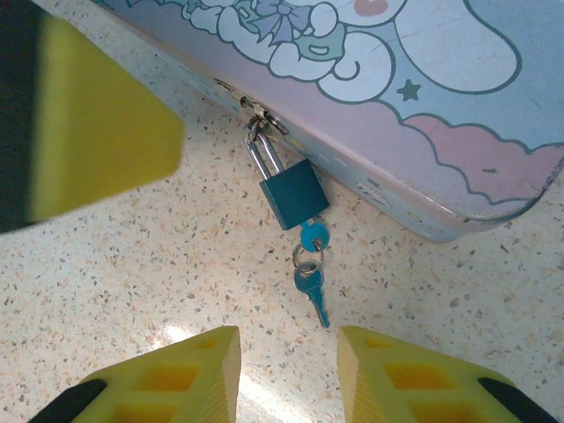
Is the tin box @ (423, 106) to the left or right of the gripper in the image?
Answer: Right
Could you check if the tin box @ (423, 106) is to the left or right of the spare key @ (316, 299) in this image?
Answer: Right
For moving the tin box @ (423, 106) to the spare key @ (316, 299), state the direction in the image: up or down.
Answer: Down
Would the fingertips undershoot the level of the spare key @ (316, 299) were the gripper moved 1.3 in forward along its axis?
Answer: Yes
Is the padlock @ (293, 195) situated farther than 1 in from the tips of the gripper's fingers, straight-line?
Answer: Yes
